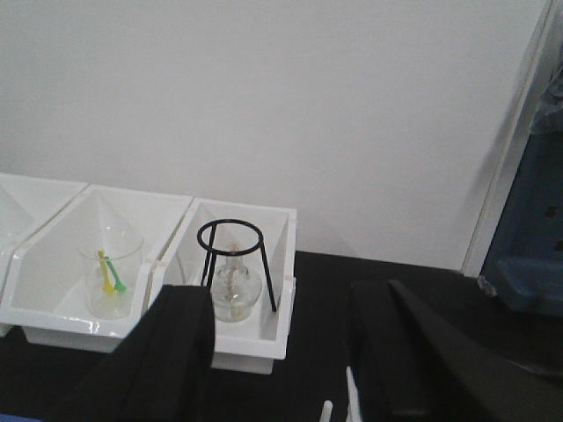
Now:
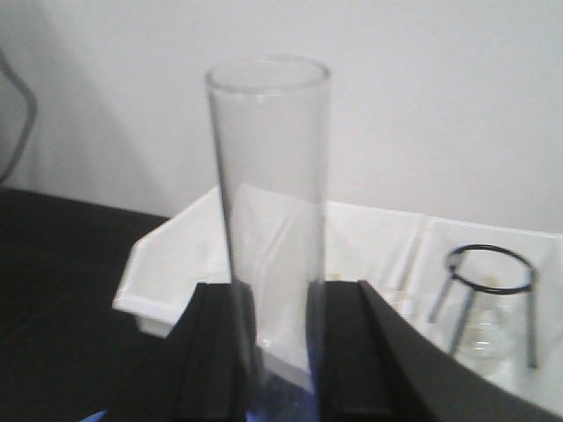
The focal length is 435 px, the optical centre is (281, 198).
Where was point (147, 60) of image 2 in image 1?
out of view
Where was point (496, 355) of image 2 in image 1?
[248, 301]
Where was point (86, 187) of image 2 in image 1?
out of view
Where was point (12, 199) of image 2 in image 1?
out of view
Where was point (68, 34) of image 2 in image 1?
out of view
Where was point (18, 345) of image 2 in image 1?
out of view
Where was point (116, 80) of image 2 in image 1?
out of view
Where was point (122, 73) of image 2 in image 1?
out of view
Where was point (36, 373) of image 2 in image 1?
out of view
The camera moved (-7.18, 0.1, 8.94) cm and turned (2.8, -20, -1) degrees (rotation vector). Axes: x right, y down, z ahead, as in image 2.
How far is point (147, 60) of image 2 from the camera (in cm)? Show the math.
Same point in image 1: out of view, so can't triangulate
Depth by eye: about 71.3 cm
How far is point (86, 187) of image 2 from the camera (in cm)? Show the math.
Same point in image 1: out of view, so can't triangulate
Depth by eye: about 88.1 cm
